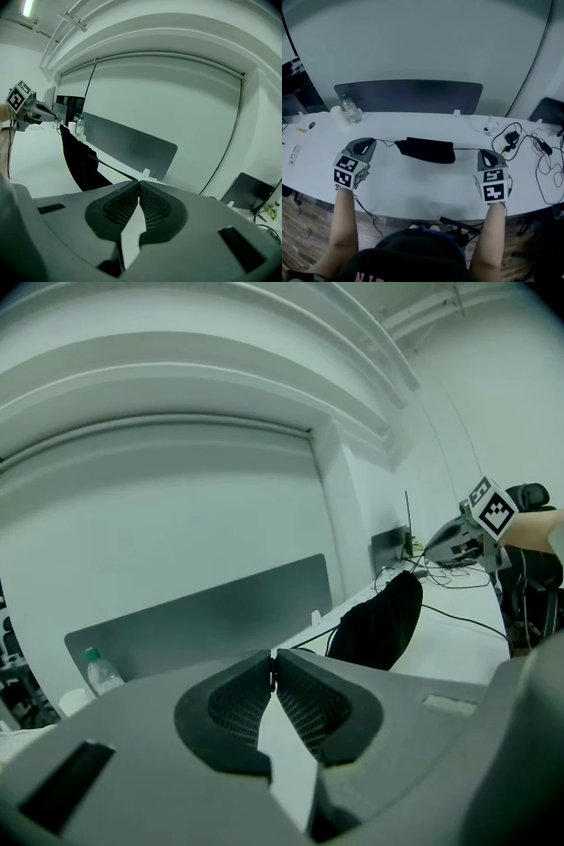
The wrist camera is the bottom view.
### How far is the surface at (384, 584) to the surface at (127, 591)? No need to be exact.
1125 mm.

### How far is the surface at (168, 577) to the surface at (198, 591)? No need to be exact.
123 mm.

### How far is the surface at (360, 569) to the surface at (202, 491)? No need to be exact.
956 mm.

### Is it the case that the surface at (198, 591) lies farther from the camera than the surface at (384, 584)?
No.

